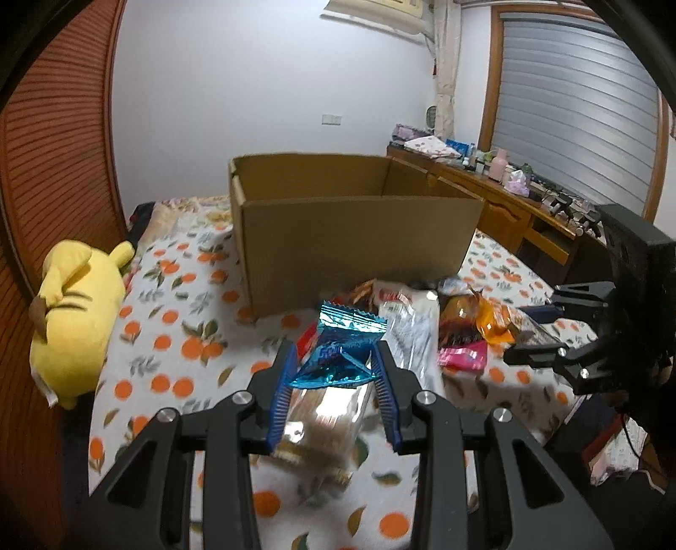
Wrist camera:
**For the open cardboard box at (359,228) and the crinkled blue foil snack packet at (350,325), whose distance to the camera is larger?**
Between the open cardboard box at (359,228) and the crinkled blue foil snack packet at (350,325), the more distant from the lens is the open cardboard box.

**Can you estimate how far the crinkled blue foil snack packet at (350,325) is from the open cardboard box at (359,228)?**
The 3D distance between the open cardboard box at (359,228) and the crinkled blue foil snack packet at (350,325) comes to 13.0 cm.

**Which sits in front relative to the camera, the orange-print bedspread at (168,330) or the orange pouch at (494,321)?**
For the orange-print bedspread at (168,330) versus the orange pouch at (494,321), closer to the camera is the orange pouch.

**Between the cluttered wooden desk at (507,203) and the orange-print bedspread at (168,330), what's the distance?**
The distance separating the cluttered wooden desk at (507,203) and the orange-print bedspread at (168,330) is roughly 162.8 cm.

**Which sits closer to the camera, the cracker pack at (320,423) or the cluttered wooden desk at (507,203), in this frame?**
The nearer to the camera, of the cracker pack at (320,423) and the cluttered wooden desk at (507,203), is the cracker pack.

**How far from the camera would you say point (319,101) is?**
Point (319,101) is at a depth of 175.1 cm.

